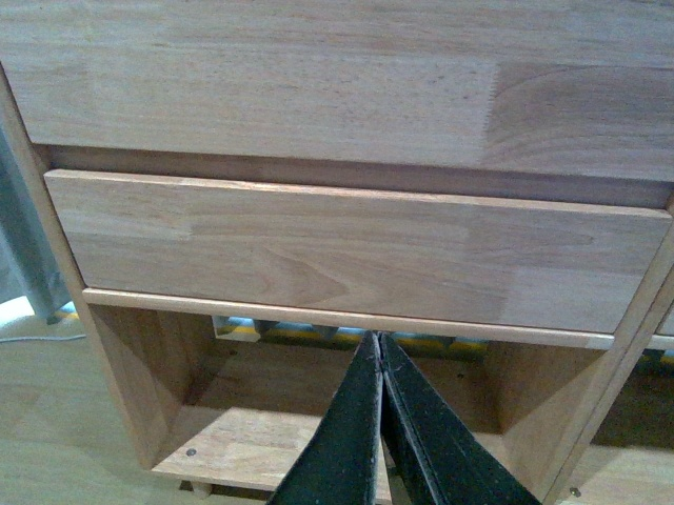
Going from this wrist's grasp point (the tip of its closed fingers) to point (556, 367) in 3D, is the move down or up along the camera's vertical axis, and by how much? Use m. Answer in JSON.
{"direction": "down", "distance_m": 0.117}

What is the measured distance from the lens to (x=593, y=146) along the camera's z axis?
0.318m

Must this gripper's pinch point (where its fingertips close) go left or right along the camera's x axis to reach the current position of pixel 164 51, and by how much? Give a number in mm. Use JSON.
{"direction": "left", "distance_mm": 138}

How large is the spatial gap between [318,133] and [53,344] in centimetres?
95.9

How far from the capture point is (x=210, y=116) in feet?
1.106

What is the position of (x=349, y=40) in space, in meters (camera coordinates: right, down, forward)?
(0.009, -0.154, 0.296)

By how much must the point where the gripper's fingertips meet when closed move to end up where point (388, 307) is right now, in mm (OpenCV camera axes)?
(43, 28, 321)

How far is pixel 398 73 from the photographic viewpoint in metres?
0.304

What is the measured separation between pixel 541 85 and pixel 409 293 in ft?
0.680

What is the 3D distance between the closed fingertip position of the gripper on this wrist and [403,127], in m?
0.259

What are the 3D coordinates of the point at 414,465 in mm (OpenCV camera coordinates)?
(12, 33, 67)

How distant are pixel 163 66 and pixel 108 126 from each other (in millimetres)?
77

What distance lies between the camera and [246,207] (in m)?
0.378

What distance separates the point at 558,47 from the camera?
0.931 ft

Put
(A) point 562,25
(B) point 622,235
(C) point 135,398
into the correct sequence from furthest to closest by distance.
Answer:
(C) point 135,398
(B) point 622,235
(A) point 562,25

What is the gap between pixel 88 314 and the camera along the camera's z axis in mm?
472

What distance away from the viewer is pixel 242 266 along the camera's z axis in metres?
0.414

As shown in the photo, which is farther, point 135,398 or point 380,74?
point 135,398

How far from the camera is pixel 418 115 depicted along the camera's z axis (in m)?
0.319

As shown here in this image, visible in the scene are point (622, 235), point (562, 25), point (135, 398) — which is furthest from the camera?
point (135, 398)

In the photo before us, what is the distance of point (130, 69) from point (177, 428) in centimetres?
57.1

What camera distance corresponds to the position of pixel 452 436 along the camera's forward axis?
6.7cm

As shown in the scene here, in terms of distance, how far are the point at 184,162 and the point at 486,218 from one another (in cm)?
26.7

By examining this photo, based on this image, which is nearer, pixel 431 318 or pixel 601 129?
pixel 601 129

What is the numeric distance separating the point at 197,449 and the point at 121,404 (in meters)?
0.166

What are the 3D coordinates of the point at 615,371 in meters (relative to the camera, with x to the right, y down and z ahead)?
(0.290, 0.118, 0.432)
